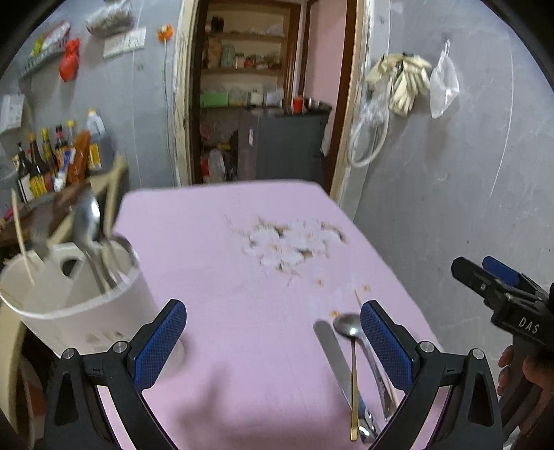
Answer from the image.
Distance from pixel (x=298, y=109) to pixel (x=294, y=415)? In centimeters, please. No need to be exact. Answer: 141
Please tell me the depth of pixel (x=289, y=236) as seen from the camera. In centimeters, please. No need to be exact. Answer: 37
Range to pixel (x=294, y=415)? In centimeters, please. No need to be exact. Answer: 15
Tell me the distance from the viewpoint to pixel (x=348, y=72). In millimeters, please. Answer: 683
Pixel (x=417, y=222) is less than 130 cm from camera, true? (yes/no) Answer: Yes.
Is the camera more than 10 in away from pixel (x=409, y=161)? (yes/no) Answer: Yes.
